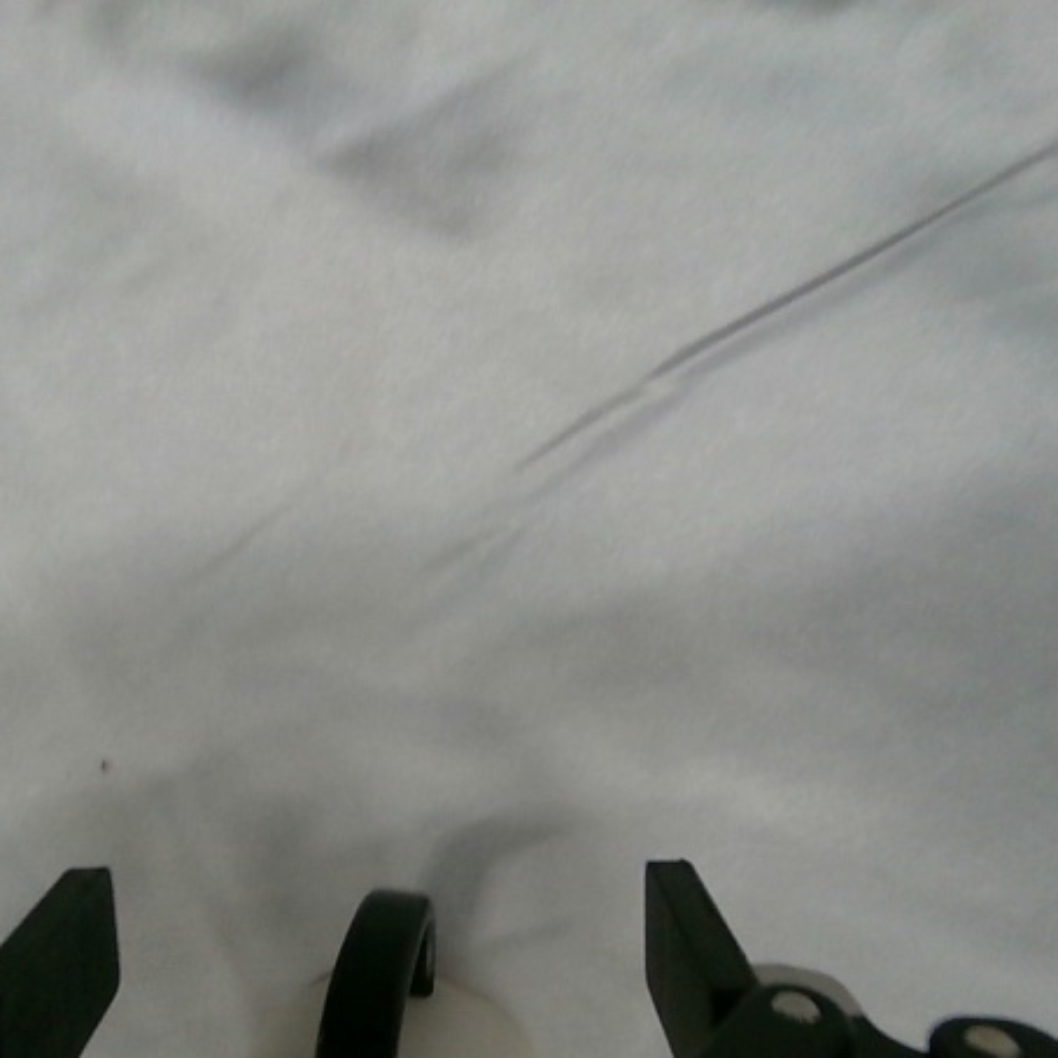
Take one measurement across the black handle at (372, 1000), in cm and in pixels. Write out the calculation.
Actual size: about 1.5 cm
Opposite edges: (329, 986), (405, 1011)
Size in the image = sqrt((405 - 329)^2 + (1011 - 986)^2) = 80 px
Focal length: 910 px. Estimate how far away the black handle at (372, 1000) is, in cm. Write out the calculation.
Depth = focal length * actual size / size in the image = 910 * 1.5 / 80 = 17.1 cm
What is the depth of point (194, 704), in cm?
24.4
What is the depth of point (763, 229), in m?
0.205
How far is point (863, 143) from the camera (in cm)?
19.9
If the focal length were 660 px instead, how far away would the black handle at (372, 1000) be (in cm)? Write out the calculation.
Depth = focal length * actual size / size in the image = 660 * 1.5 / 80 = 12.4 cm
